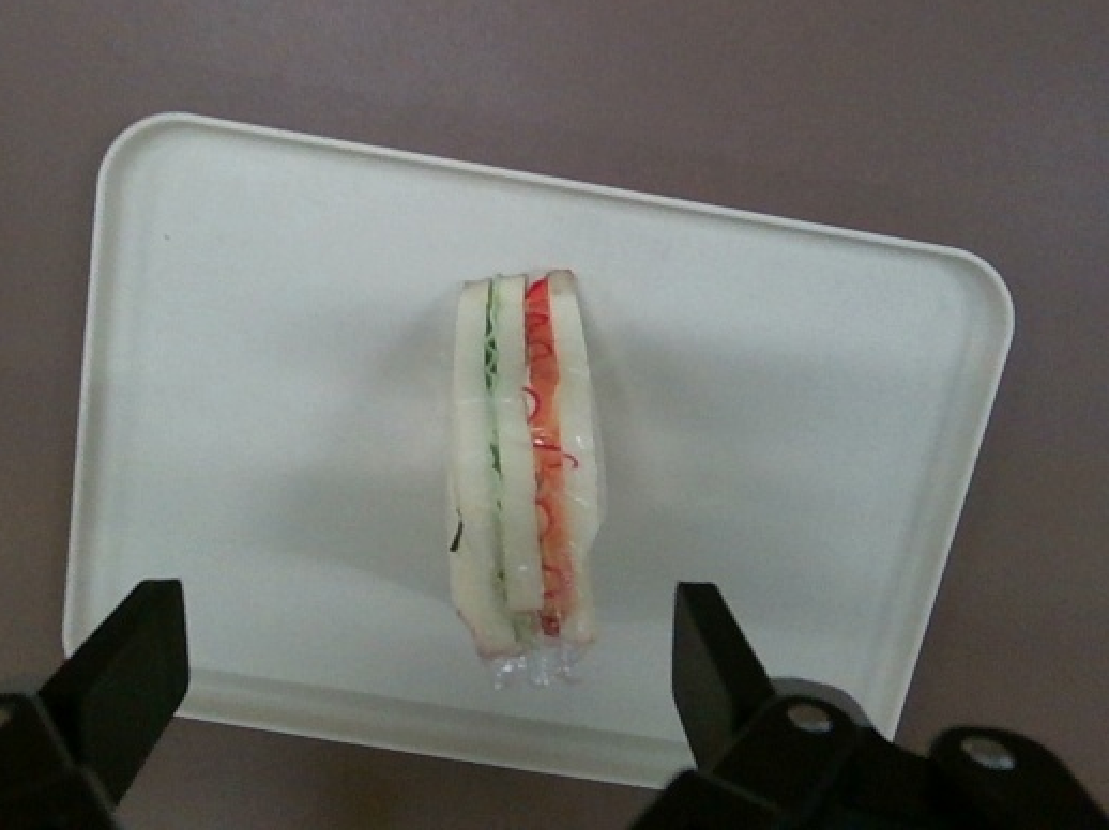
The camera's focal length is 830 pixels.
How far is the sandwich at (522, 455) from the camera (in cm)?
31.8
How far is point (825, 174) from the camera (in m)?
0.338
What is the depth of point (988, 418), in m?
0.354
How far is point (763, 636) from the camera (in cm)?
37.5
